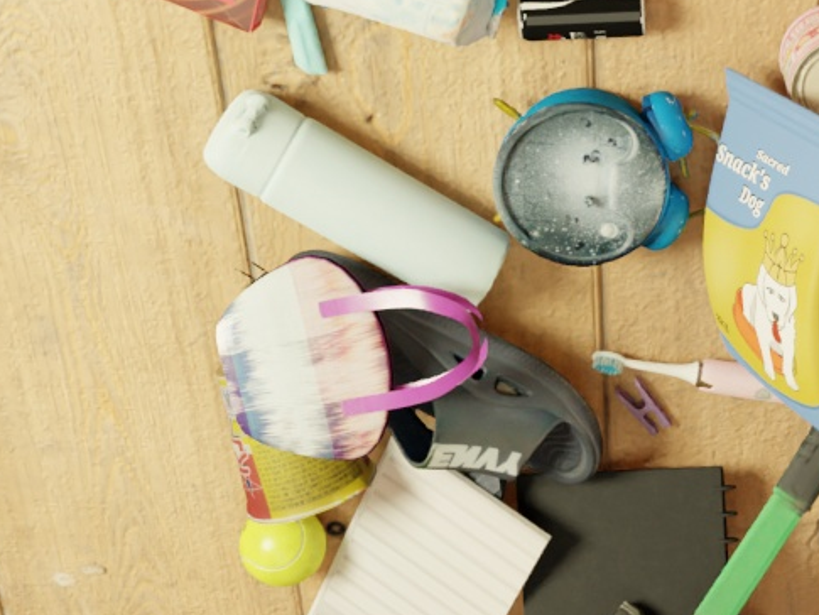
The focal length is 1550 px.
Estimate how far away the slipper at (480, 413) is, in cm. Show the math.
Opposite edges: (295, 256), (598, 424)
Physical size across the view ≈ 24.5 cm
Size in the image = sqrt((598 - 295)^2 + (424 - 256)^2) = 346 px
Distance = focal length * physical size / size in the image = 1550 * 24.5 / 346 = 109.8 cm
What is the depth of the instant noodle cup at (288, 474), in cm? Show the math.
Opposite edges: (230, 427), (371, 476)
Physical size across the view ≈ 10.9 cm
Size in the image = sqrt((371 - 230)^2 + (476 - 427)^2) = 149 px
Distance = focal length * physical size / size in the image = 1550 * 10.9 / 149 = 113.4 cm
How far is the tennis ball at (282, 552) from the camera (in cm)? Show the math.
Opposite edges: (237, 551), (326, 551)
Physical size across the view ≈ 6.8 cm
Size in the image = 326 - 237 = 89 px
Distance = focal length * physical size / size in the image = 1550 * 6.8 / 89 = 118.4 cm
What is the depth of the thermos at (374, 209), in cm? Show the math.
Opposite edges: (219, 120), (495, 280)
Physical size across the view ≈ 21.6 cm
Size in the image = sqrt((495 - 219)^2 + (280 - 120)^2) = 319 px
Distance = focal length * physical size / size in the image = 1550 * 21.6 / 319 = 105.0 cm
